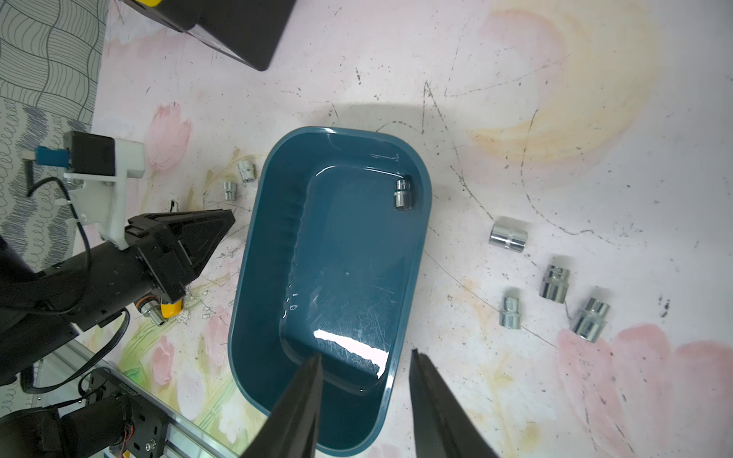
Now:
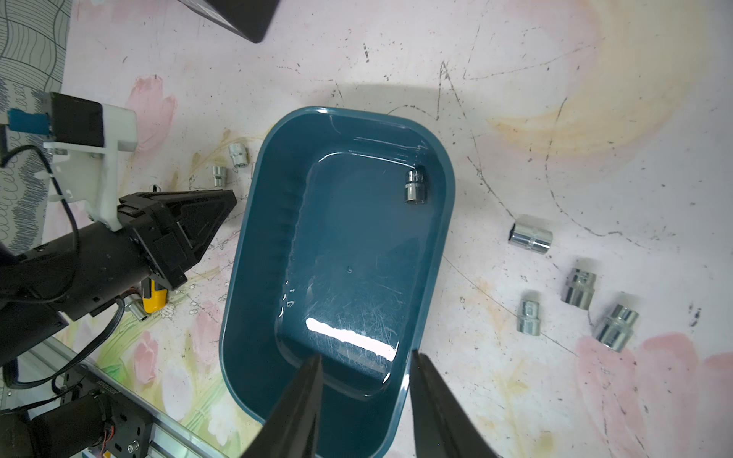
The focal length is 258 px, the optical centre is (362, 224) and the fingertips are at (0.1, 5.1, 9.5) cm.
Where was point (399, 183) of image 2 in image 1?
[389, 191]
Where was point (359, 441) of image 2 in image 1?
[355, 430]
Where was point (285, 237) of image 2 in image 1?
[288, 244]
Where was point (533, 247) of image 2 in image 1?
[511, 246]
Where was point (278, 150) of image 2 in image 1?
[278, 167]
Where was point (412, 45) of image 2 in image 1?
[398, 67]
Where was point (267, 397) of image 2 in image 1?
[275, 391]
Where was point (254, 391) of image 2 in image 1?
[263, 386]
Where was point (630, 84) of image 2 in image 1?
[593, 95]
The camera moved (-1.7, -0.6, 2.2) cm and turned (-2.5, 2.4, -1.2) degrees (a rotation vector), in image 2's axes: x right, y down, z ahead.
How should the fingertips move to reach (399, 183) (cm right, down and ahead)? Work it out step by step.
Match in image 1: (389, 191)
Lens distortion: small
With the camera's turn undone = (389, 191) rotated by (2.5, -2.4, 1.2) degrees = (379, 180)
Parallax in x = 379 - 399 = -20 px
Pixels from centre = 379 - 362 = 17 px
Depth = (focal length * move right - pixels from centre * move ahead) / parallax = (258 * (-1.7) - 17 * 2.2) / (-20) = (-438.6 - 37.4) / (-20) = -476 / (-20) = 23.8 cm
Right of the camera ≈ 3.4 cm
Down from the camera ≈ -3.6 cm
From the fingertips = (right, down, depth) - fingertips = (3.4, -3.6, 23.8) - (0.1, 5.1, 9.5) = (3.3, -8.7, 14.3) cm
Is that point where the fingertips would close? no
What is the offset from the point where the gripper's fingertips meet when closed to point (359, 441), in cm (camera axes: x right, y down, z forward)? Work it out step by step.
Match in image 1: (355, 430)
Lens distortion: small
With the camera's turn undone = (355, 430) rotated by (2.5, -2.4, 1.2) degrees = (341, 412)
Parallax in y = 412 - 441 = -29 px
Pixels from centre = 412 - 224 = 188 px
Depth = (focal length * move down - pixels from centre * move ahead) / parallax = (258 * (-0.6) - 188 * 2.2) / (-29) = (-154.8 - 413.6) / (-29) = -568.4 / (-29) = 19.6 cm
Right of the camera ≈ -0.2 cm
Down from the camera ≈ 15.4 cm
From the fingertips = (right, down, depth) - fingertips = (-0.2, 15.4, 19.6) - (0.1, 5.1, 9.5) = (-0.3, 10.3, 10.1) cm
Is that point where the fingertips would close? no
